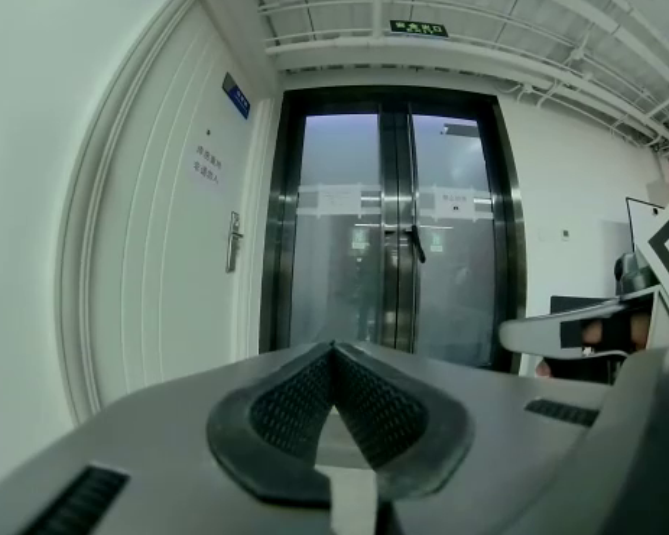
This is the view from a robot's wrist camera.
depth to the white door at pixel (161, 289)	67.4 cm
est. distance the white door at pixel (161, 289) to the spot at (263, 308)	83.5 cm
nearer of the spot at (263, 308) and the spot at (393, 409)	the spot at (393, 409)
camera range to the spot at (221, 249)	104.1 cm
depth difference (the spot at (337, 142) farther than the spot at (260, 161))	31.7 cm
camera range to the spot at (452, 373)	7.8 cm
